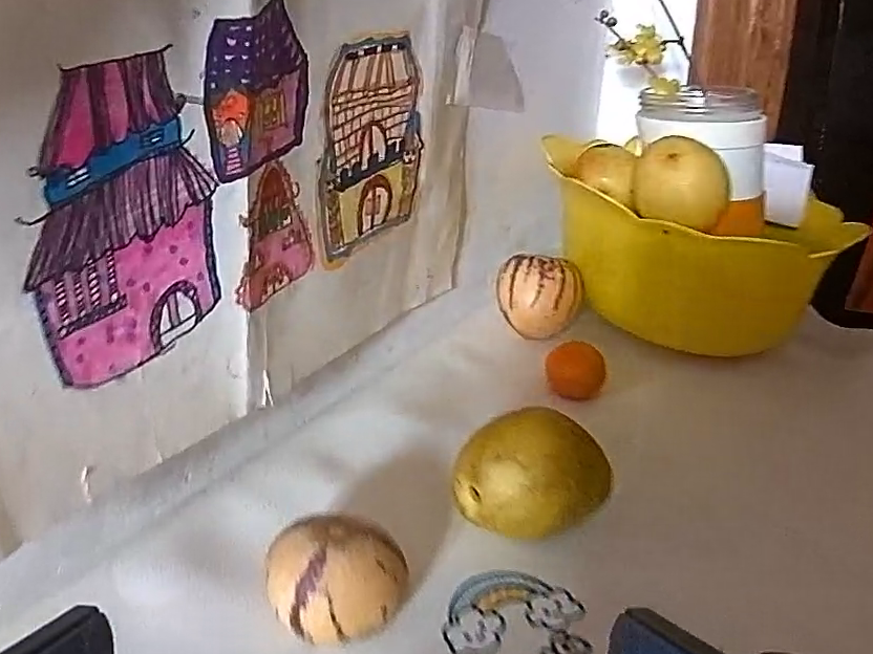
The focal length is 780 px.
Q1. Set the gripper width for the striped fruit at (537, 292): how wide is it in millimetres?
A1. Roughly 53 millimeters.

